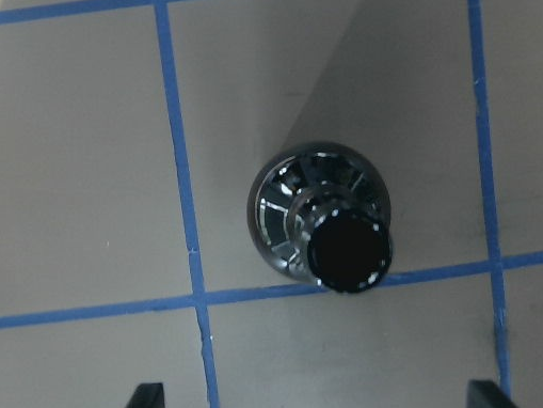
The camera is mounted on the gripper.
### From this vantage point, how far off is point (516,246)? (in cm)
Around 39.6 centimetres

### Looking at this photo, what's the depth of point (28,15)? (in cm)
Around 38.5 centimetres

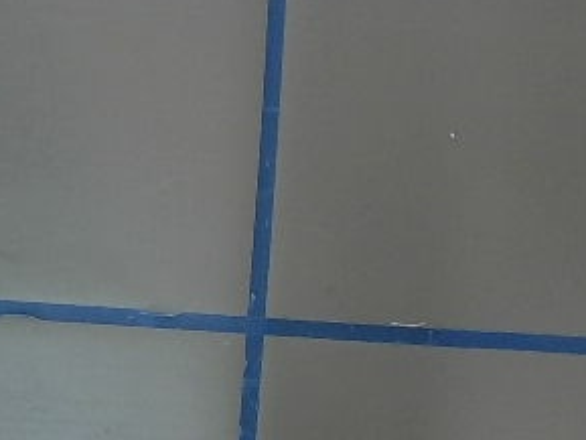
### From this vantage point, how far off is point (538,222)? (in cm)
Around 54.3 centimetres

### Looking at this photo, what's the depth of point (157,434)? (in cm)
Around 51.5 centimetres

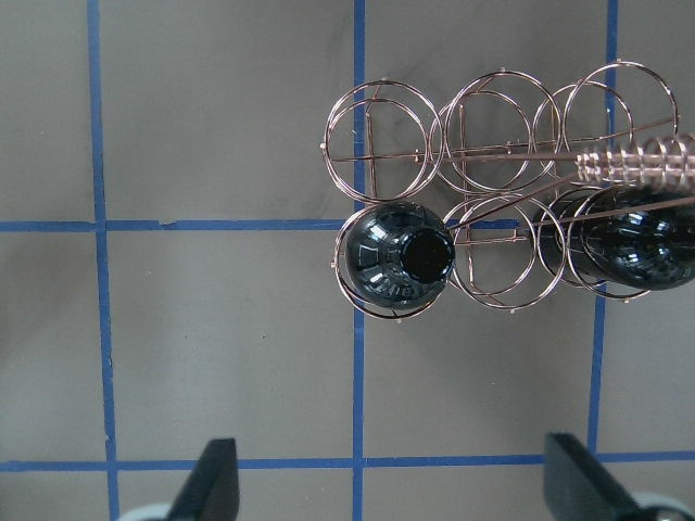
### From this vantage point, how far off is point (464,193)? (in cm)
Around 44.7 centimetres

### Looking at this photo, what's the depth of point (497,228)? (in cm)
Around 48.3 centimetres

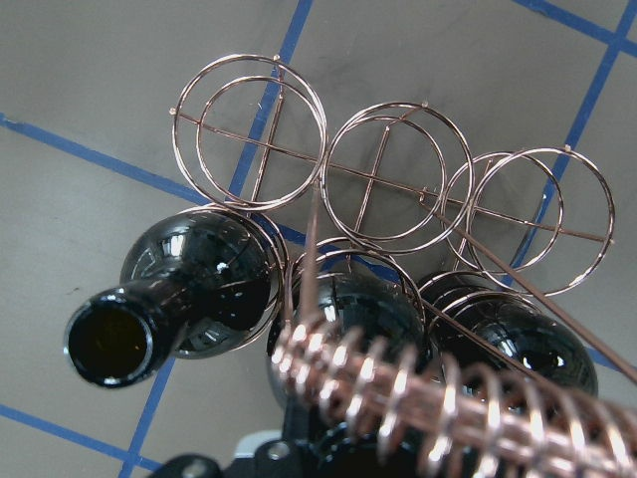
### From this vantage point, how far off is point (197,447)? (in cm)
Around 40.6 centimetres

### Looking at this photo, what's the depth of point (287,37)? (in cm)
Around 35.6 centimetres

